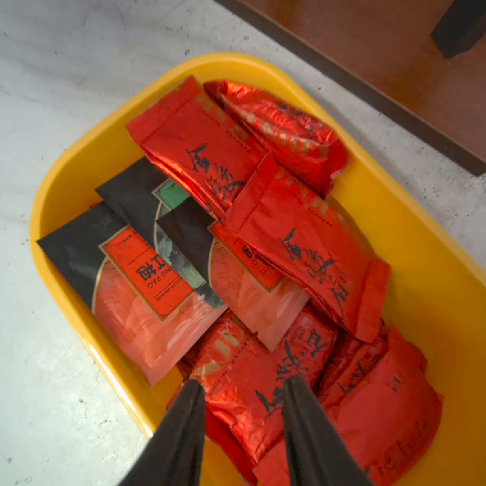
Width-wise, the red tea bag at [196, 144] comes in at 6.4 cm.
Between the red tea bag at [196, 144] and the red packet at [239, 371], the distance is 11.3 cm.
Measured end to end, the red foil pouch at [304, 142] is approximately 9.0 cm.
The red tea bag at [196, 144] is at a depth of 14.8 cm.
